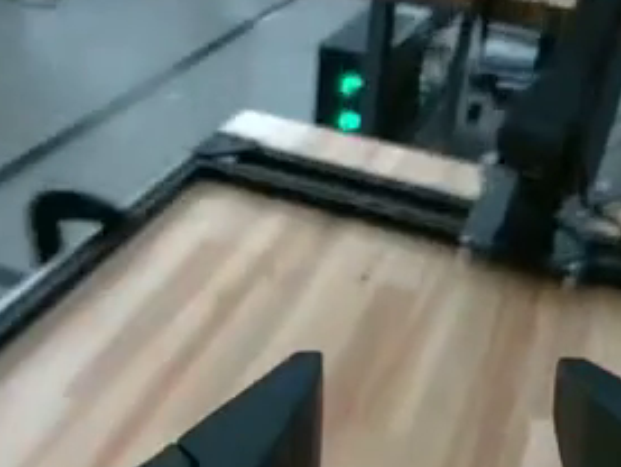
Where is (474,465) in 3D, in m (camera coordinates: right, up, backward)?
(0.119, -0.169, -0.512)

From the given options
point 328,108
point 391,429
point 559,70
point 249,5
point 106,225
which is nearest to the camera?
point 391,429

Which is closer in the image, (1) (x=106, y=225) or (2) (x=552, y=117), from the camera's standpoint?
(2) (x=552, y=117)

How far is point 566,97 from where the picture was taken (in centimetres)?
63.9

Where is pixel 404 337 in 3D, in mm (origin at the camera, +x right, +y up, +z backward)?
(83, -91, -626)

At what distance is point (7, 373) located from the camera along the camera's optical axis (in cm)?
57.1

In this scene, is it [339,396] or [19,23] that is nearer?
[339,396]

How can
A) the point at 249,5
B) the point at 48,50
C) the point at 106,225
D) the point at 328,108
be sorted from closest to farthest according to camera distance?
1. the point at 106,225
2. the point at 328,108
3. the point at 48,50
4. the point at 249,5

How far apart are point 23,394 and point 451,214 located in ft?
1.468

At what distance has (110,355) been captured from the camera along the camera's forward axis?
23.33 inches

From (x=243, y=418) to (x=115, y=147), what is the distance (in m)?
2.672

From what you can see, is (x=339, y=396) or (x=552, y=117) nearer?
(x=339, y=396)

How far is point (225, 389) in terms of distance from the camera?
0.567 m

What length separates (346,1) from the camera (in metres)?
4.263

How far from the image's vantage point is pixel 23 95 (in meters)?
2.974

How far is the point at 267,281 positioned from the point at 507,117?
0.892ft

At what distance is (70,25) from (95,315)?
129.97 inches

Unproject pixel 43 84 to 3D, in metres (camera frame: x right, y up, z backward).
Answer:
(-1.062, 0.594, -3.063)

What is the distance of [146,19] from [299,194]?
3.261m

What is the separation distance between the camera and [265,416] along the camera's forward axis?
0.269 ft

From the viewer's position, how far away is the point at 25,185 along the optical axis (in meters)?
2.419

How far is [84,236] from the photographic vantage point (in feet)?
2.364

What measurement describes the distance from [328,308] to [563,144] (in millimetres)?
259
